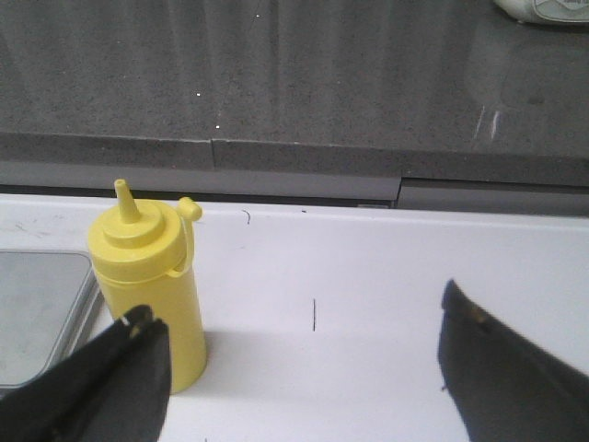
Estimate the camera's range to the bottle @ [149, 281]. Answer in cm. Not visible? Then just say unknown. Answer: ~29 cm
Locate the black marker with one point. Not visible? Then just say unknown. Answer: unknown
